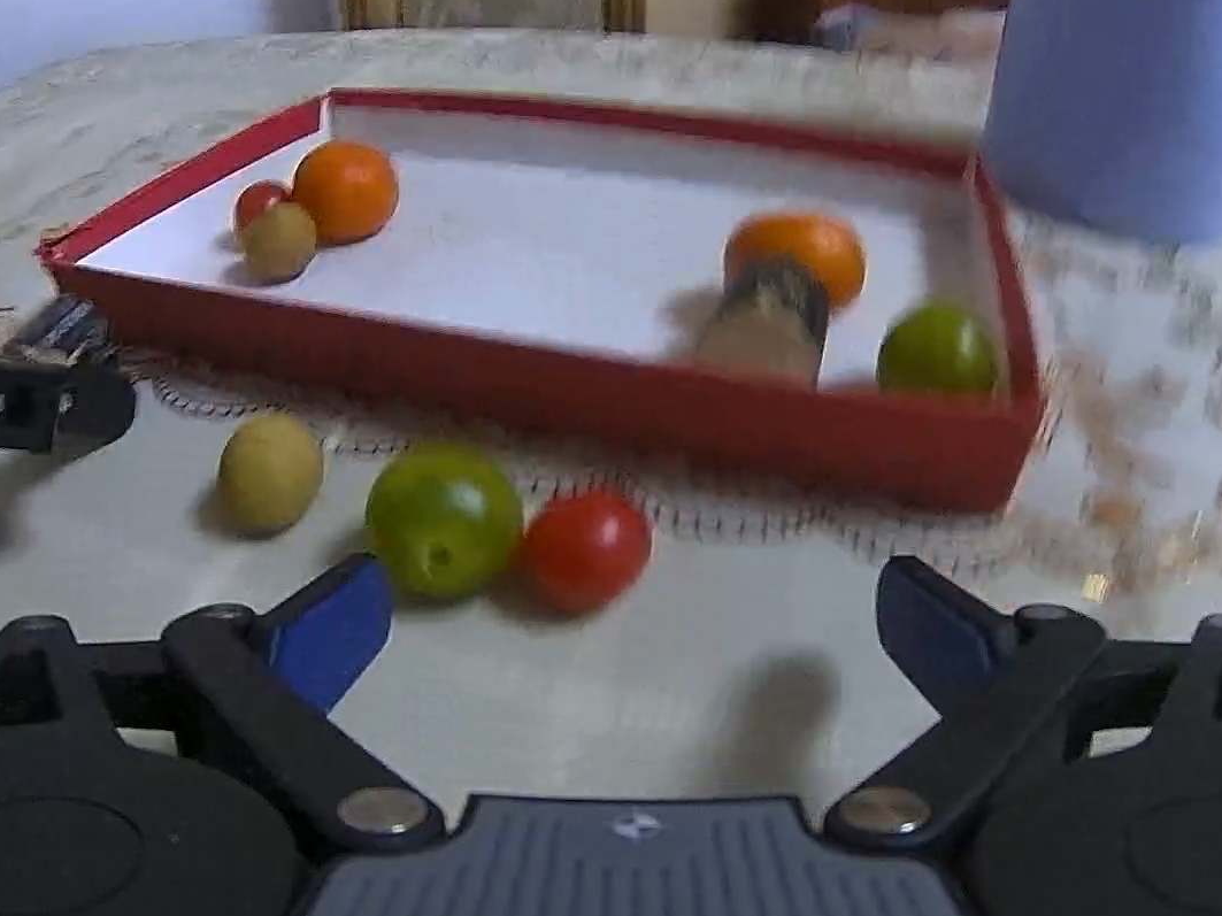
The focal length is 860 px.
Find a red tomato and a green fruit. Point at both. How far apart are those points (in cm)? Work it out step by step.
Red tomato: at (584, 548), depth: about 17.3 cm
Green fruit: at (443, 517), depth: about 17.2 cm
Gap across the image: about 3.0 cm
Depth gap = 17.3 - 17.2 = 0.1 cm
Distance = sqrt(gap across the image^2 + depth gap^2) = sqrt(3.0^2 + 0.1^2) = 3.0 cm
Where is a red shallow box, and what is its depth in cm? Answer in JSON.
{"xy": [539, 284], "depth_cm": 30.3}
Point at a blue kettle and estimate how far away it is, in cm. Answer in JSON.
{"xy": [1132, 107], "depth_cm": 33.9}
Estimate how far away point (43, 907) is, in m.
0.04
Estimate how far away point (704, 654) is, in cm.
17.1
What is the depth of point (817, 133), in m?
0.36
